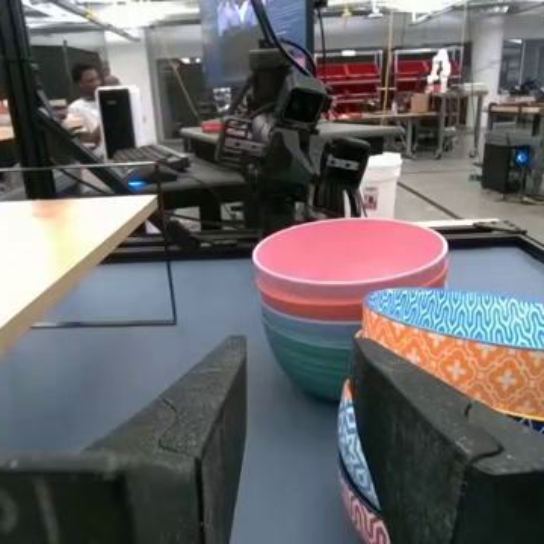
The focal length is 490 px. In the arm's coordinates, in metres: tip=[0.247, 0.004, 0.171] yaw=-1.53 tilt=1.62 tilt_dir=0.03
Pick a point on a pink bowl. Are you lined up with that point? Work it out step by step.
Pink bowl: at (337, 257)
Spot straight below the gripper: below the picture
Gap right in the picture ≈ 0.061 m
Gap up in the picture ≈ 0.338 m
Picture right, in the arm's axes = (cos(yaw), sin(yaw)) = (cos(-1.53), sin(-1.53)) = (0.041, -0.999)
Picture up, in the arm's axes = (-sin(yaw), cos(yaw)) = (0.999, 0.041)
Move = gap right · picture right + gap up · picture up = 0.061 · (0.041, -0.999) + 0.338 · (0.999, 0.041) = (0.340, -0.047) m
New position = tip + move = (0.247, 0.004) + (0.340, -0.047) = (0.587, -0.043) m
Distance to move = √(0.340² + (-0.047)²) = 0.343 m
Lined up (within 0.02 m)? 0.343 ≥ 0.02, so no
